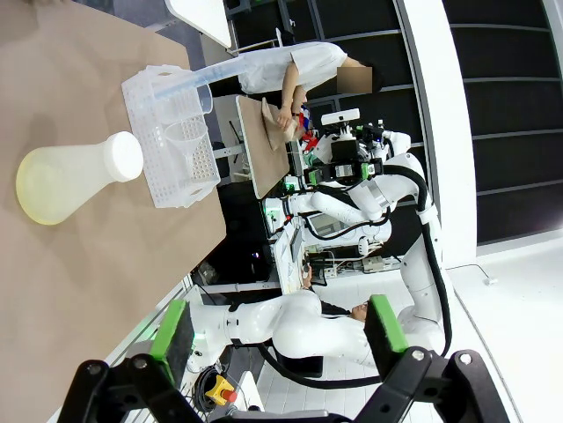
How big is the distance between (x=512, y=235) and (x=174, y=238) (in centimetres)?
564.6

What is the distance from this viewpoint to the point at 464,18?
141.93 inches

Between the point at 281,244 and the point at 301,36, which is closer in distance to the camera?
the point at 281,244

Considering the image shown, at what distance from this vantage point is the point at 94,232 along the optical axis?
439 millimetres

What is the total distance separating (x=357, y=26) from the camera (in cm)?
424.2

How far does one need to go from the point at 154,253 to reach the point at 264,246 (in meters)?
2.33

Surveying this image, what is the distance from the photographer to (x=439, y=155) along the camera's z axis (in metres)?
4.31

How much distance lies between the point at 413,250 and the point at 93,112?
0.73 m

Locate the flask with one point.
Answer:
(62, 181)

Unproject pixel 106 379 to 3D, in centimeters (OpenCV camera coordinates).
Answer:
(-5.8, 5.3, 8.5)

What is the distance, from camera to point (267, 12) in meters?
4.35

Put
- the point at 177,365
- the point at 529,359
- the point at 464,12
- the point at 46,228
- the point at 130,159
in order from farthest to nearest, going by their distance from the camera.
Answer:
1. the point at 464,12
2. the point at 529,359
3. the point at 46,228
4. the point at 130,159
5. the point at 177,365

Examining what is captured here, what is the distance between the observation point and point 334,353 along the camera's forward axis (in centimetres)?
73.5

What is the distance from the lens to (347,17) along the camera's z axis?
13.846ft

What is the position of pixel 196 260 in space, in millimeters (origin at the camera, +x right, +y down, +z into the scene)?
(-205, 104, 756)

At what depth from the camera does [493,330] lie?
2.86 metres

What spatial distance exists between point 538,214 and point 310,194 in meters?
4.88

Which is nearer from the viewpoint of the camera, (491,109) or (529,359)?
(529,359)
